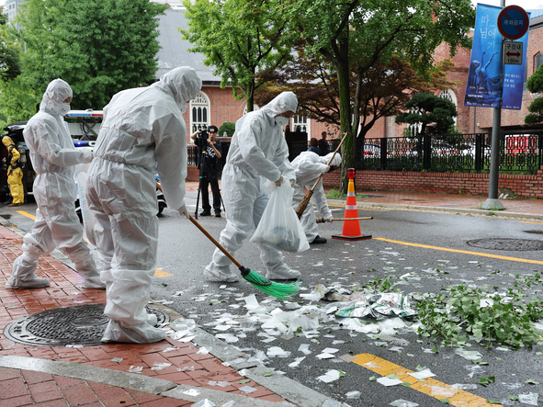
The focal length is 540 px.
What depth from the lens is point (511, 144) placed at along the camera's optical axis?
1493cm

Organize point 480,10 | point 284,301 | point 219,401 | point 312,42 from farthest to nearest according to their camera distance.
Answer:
point 312,42 → point 480,10 → point 284,301 → point 219,401

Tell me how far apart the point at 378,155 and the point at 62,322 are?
641 inches

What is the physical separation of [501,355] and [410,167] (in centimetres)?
1530

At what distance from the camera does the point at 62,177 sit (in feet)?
17.6

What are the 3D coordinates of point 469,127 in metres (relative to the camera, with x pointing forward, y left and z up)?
(50.46, -18.78, 7.22)

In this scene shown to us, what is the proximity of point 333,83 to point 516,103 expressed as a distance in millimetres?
13063

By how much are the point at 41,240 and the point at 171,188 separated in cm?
219

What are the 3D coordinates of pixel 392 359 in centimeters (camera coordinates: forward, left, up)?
(346, -78, -101)

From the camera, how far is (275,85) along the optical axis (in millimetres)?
25742

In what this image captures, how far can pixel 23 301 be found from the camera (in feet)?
16.2

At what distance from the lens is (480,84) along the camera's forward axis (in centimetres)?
1230

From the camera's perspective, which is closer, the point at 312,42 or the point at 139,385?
the point at 139,385

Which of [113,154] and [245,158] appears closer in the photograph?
[113,154]

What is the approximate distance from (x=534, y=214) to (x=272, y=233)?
7.27 metres

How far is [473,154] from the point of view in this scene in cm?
1611

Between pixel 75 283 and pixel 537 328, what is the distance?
4.36 m

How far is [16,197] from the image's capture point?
1516 cm

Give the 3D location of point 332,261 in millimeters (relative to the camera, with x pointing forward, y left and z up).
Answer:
(6718, -758, -723)

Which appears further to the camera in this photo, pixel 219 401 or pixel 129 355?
pixel 129 355

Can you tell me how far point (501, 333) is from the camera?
3696mm

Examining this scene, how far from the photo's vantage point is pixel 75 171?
5.64m

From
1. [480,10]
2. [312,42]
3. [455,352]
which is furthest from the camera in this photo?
[312,42]
